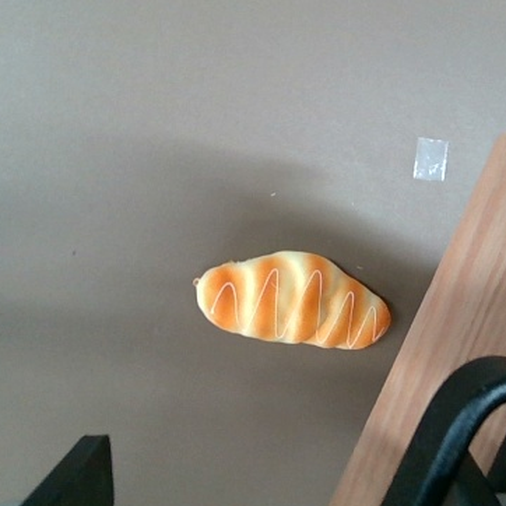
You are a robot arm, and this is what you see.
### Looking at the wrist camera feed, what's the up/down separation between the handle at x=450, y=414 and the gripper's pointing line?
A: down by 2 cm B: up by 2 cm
B

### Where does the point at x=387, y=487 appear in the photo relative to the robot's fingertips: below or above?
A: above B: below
B

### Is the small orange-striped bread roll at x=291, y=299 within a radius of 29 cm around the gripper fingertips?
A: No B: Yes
B

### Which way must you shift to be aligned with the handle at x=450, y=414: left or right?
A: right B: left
A

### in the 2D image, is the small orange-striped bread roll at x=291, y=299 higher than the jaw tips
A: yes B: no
A

